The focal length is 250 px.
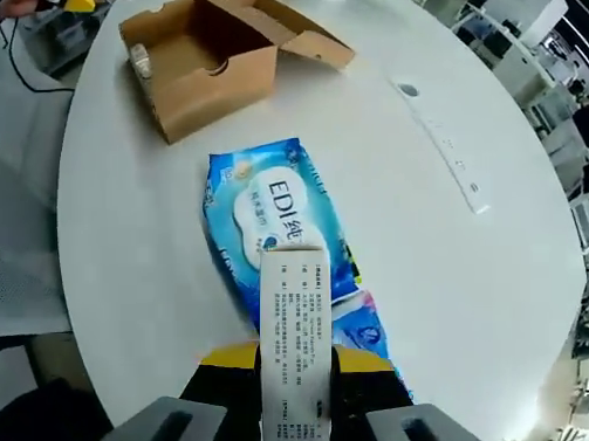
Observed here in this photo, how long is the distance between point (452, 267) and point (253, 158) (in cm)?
28.3

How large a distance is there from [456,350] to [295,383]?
0.291 meters

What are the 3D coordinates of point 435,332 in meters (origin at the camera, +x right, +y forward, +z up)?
(0.173, 0.247, -0.137)

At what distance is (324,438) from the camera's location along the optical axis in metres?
0.069

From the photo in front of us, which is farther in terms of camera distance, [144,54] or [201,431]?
[144,54]

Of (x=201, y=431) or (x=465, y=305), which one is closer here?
(x=201, y=431)

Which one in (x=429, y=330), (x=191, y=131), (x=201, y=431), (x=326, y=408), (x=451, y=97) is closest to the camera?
(x=201, y=431)

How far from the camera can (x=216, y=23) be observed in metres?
0.307

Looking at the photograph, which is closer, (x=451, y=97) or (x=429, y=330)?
(x=429, y=330)

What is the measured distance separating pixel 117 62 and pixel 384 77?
0.517 meters

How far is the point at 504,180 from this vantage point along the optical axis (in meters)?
0.360

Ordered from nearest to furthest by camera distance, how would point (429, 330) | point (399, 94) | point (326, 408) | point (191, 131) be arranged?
point (326, 408) < point (429, 330) < point (191, 131) < point (399, 94)

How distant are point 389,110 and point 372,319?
0.317 m

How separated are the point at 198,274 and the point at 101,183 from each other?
0.183 m

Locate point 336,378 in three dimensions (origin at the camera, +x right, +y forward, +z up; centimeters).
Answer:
(1.5, 7.6, -5.7)

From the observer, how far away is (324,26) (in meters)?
0.421

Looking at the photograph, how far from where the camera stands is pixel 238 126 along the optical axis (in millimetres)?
296

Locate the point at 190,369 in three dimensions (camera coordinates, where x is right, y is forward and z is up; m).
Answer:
(-0.104, 0.199, -0.147)

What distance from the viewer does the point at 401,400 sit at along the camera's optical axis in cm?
5.7

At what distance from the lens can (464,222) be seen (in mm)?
305

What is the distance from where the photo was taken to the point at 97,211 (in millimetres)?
232

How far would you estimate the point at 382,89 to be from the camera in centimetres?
36.6

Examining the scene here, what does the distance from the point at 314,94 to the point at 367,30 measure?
1.059ft
